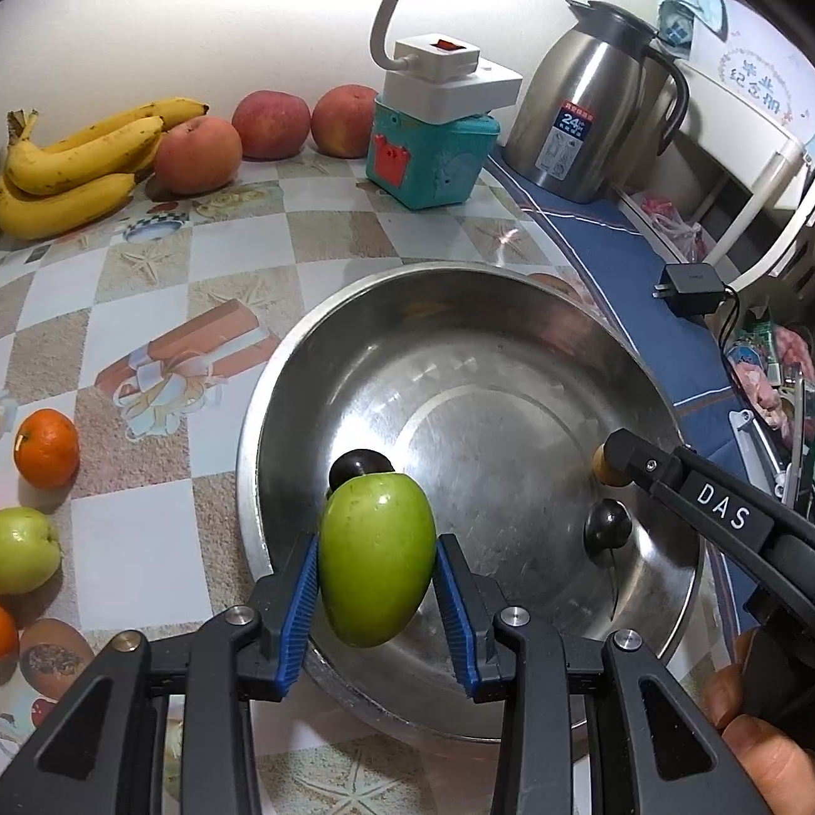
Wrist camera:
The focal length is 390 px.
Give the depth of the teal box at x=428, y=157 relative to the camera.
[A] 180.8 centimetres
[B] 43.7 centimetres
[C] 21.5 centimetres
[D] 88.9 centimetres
C
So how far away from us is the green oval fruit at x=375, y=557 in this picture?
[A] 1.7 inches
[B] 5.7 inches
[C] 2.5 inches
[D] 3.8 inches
D
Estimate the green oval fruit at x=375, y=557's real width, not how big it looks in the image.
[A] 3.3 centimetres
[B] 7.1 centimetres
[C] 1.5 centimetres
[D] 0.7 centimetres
A
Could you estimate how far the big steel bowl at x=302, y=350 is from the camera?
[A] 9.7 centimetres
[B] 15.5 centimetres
B
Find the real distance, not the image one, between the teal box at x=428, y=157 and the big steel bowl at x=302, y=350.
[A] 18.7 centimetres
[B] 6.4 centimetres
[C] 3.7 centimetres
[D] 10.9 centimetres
A
